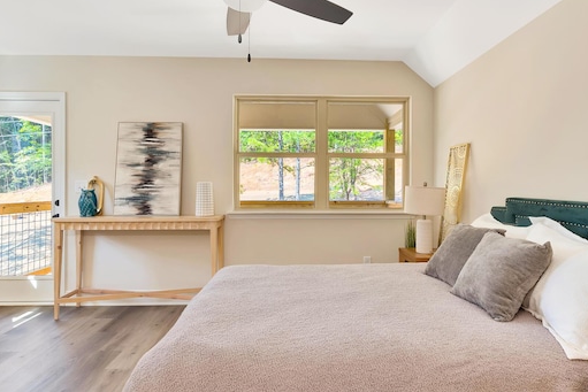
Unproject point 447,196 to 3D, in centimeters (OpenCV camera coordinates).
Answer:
(147, 0, 314)

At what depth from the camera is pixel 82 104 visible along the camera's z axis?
3.53 m

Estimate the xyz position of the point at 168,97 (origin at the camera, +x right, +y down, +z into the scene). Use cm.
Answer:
(-132, -105, 355)

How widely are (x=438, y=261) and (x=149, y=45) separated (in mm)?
3196

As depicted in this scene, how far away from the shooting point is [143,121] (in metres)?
3.55

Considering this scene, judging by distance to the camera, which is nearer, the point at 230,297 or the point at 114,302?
the point at 230,297

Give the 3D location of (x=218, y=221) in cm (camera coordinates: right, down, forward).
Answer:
(-73, 24, 328)

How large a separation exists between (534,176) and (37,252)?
458 centimetres

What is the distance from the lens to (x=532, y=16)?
202cm

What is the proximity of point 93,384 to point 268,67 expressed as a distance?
3.06 meters

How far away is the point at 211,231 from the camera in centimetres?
325

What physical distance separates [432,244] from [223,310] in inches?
86.2

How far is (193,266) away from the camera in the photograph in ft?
11.7

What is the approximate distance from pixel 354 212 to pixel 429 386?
253cm

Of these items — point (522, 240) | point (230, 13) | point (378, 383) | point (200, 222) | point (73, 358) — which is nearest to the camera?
point (378, 383)

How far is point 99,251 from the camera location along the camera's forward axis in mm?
3575

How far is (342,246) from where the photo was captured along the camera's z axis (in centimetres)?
359

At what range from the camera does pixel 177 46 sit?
3.26 meters

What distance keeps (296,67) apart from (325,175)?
3.95ft

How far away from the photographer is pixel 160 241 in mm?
3568

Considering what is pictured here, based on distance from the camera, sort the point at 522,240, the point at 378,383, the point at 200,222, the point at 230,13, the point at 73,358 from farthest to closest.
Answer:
the point at 200,222
the point at 73,358
the point at 230,13
the point at 522,240
the point at 378,383

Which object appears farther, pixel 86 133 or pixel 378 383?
pixel 86 133

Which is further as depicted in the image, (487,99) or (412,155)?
(412,155)
